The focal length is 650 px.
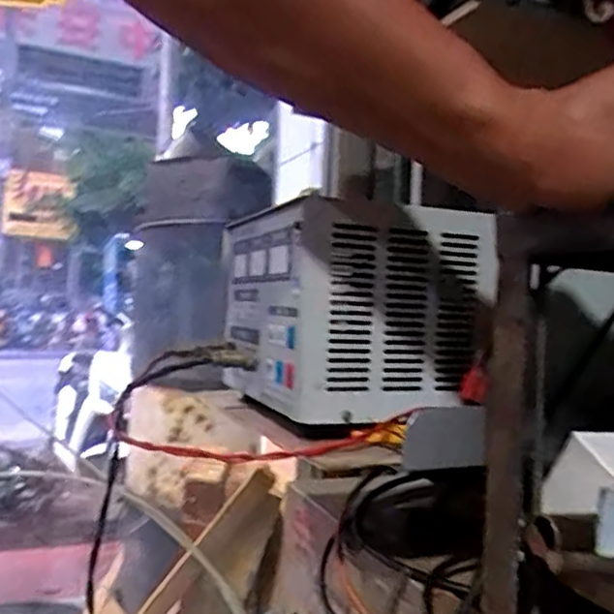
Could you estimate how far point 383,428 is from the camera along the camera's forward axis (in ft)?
1.34

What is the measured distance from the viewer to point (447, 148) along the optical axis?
304 millimetres

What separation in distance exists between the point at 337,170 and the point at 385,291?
1.319 ft

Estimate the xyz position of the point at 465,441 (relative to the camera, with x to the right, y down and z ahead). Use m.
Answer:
(0.093, 0.079, 0.384)

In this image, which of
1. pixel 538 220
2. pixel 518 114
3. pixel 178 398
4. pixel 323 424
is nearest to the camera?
pixel 518 114

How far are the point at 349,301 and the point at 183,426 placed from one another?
0.92m

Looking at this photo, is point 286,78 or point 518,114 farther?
point 286,78

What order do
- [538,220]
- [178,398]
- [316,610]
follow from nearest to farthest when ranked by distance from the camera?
[538,220] → [316,610] → [178,398]

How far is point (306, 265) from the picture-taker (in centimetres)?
40.6

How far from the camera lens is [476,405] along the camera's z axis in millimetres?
393

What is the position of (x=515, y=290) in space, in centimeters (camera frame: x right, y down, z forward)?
(11.3, -0.9, 35.4)

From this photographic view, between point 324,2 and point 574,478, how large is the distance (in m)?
0.28

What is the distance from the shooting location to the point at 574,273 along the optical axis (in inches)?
15.55

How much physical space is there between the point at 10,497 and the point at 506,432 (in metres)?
1.72

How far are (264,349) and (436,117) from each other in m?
0.23

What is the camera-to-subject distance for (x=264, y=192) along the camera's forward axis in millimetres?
1352

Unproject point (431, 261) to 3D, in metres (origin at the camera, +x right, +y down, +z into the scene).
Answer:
(0.082, -0.030, 0.433)

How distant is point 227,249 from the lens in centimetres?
58.5

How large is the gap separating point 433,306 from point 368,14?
0.20 m

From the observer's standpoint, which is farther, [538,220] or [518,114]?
[538,220]

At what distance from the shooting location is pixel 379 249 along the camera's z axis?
0.42 metres

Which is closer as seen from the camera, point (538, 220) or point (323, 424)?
point (538, 220)

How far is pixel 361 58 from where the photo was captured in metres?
0.31
